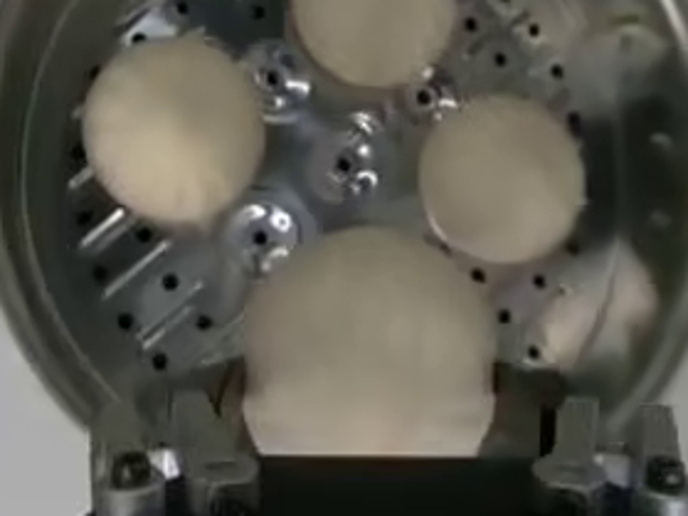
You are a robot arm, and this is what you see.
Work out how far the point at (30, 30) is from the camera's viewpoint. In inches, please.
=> 11.9
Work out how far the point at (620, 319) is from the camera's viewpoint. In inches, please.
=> 13.7
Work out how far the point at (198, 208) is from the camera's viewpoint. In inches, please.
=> 12.9
